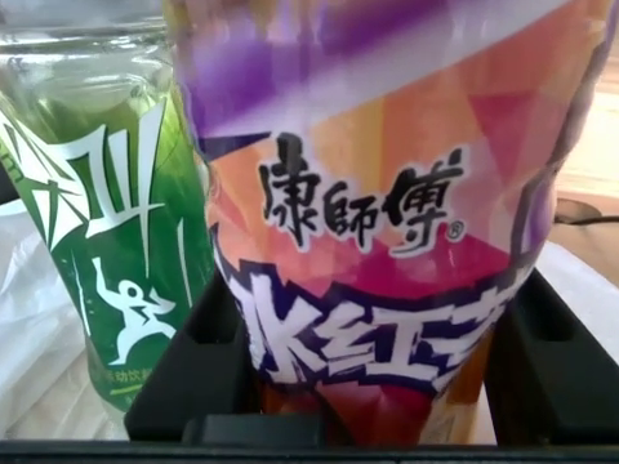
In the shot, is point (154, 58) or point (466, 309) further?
point (154, 58)

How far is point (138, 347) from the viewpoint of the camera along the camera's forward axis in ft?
0.543

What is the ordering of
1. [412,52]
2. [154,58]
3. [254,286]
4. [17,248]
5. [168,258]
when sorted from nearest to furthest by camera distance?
[412,52], [254,286], [154,58], [168,258], [17,248]

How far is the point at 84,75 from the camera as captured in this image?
0.379 feet

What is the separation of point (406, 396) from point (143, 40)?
11.5 centimetres

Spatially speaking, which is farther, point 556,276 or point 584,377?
point 556,276

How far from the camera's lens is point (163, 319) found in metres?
0.162

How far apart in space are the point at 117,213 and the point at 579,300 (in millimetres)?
162

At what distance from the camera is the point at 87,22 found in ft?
0.363

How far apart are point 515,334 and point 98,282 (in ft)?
0.447

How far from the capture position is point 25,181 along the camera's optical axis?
0.139 m

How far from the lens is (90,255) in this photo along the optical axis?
148 mm

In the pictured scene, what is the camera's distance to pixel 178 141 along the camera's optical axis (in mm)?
141

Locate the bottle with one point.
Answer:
[375,168]

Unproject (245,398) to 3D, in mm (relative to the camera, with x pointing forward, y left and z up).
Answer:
(76, 11, -30)

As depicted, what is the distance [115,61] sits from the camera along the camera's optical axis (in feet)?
0.385

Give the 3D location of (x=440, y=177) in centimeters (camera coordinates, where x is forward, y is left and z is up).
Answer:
(5.2, -1.7, 0.7)

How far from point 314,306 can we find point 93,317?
128 mm
